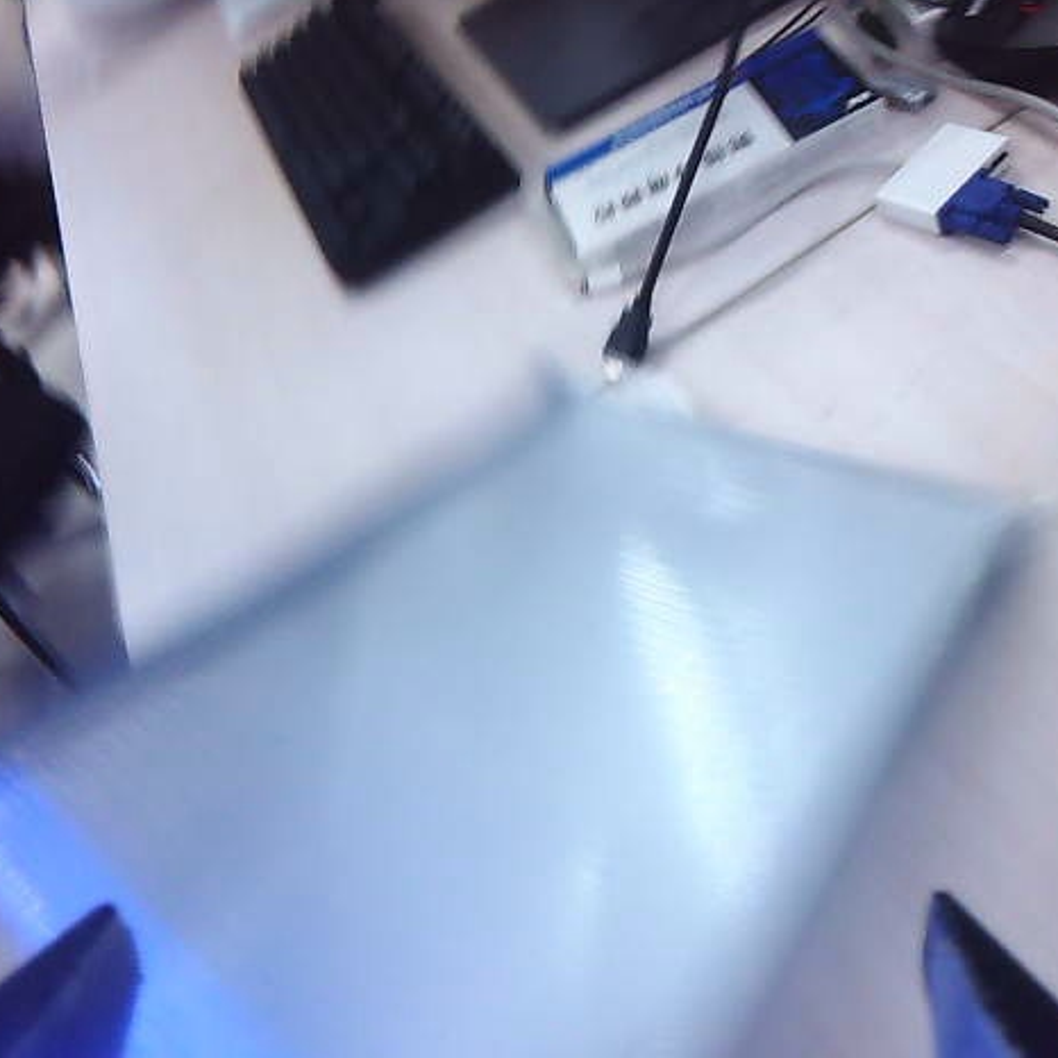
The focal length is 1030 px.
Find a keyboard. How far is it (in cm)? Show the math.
Location: (373, 128)
Opposite edges: (291, 189), (442, 79)
Apparent size = √((442 − 291)² + (189 − 79)²) = 187 px
True size ≈ 13.4 cm
Distance from the camera = focal length × true size / apparent size = 1030 × 13.4 / 187 = 73.8 cm
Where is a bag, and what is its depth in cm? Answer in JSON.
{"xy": [577, 695], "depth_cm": 43.7}
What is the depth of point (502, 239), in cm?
65.1
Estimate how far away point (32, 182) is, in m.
1.74
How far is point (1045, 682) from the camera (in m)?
0.37
